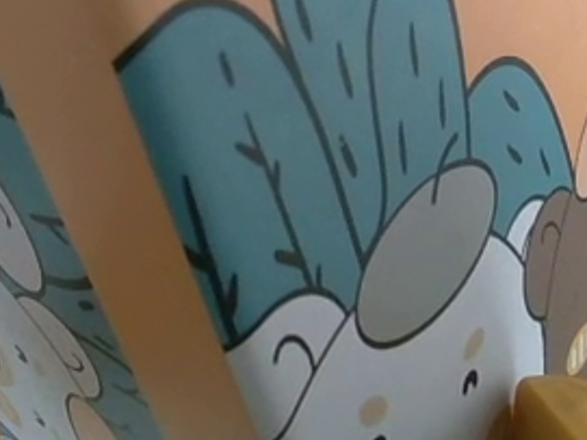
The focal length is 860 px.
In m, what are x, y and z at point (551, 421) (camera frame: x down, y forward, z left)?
(0.019, 0.085, -0.024)

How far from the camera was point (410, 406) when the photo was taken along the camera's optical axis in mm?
78

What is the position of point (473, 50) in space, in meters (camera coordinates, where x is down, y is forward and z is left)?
(-0.015, 0.074, -0.016)

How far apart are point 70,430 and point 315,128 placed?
0.053 m

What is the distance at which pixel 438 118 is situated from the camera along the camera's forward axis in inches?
2.79

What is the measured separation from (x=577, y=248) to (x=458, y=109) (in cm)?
3.7

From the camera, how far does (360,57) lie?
0.201 ft

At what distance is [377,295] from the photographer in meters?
0.070

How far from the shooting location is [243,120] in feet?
0.175

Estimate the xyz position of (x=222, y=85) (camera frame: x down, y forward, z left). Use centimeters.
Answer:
(-0.8, 5.2, 0.4)

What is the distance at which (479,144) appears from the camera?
0.078 meters

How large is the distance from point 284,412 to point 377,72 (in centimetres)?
2.6

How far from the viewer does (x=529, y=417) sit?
0.295ft

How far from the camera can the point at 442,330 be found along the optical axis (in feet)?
0.260

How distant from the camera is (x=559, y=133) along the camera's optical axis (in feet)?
0.301
